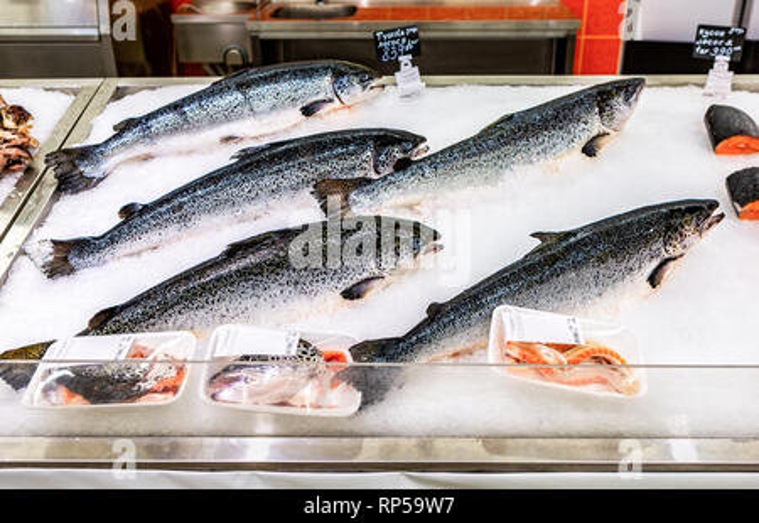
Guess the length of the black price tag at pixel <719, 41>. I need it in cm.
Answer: 10
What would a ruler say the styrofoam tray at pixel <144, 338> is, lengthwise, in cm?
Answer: 24
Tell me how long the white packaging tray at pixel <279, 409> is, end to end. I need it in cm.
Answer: 21
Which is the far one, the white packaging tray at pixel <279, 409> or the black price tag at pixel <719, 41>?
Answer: black price tag
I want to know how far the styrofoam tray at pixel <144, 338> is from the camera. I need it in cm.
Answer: 150
